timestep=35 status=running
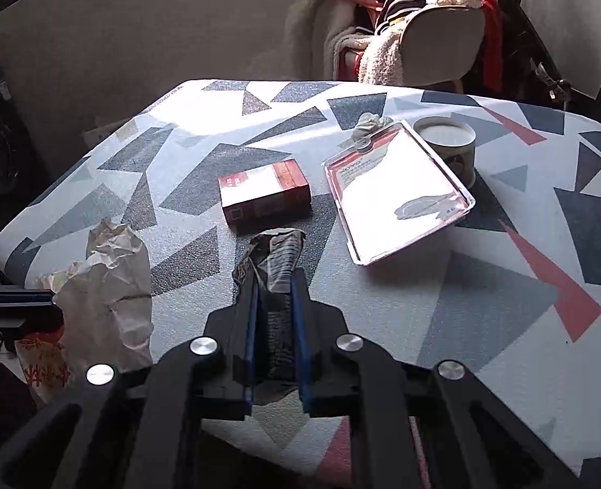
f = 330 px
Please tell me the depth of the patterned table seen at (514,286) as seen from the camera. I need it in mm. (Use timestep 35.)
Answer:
232 millimetres
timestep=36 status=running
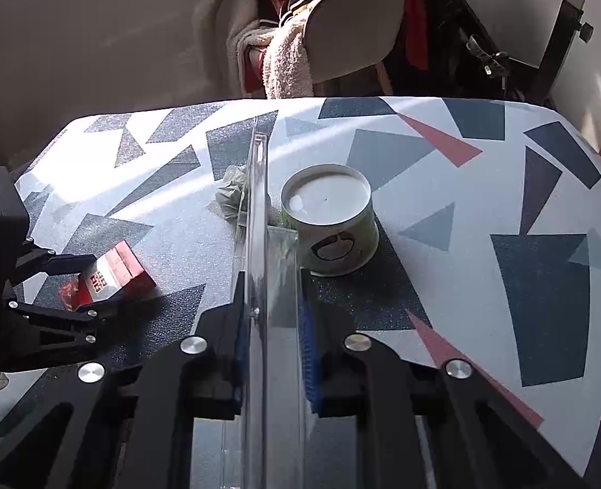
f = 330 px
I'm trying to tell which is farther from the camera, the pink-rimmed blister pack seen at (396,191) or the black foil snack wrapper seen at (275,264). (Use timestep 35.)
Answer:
The pink-rimmed blister pack
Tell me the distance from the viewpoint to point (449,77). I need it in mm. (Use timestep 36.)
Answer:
976 millimetres
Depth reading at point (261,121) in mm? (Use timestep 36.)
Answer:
442 millimetres
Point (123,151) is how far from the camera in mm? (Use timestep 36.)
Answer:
446 millimetres
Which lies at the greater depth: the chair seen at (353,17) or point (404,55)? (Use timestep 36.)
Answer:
Point (404,55)
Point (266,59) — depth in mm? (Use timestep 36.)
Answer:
748 millimetres
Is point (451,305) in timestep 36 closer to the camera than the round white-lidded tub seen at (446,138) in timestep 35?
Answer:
Yes
